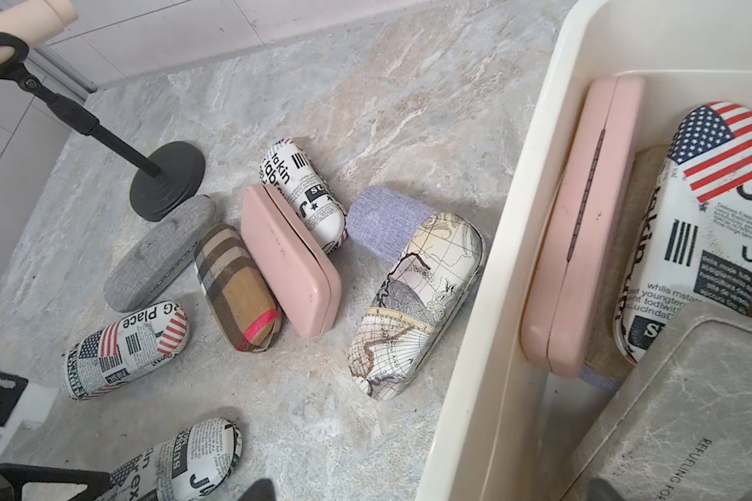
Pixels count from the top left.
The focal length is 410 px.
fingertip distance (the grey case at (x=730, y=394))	0.167m
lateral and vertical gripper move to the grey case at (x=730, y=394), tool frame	0.138m right, 0.046m down
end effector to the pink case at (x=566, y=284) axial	0.118m
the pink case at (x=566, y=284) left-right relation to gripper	Right
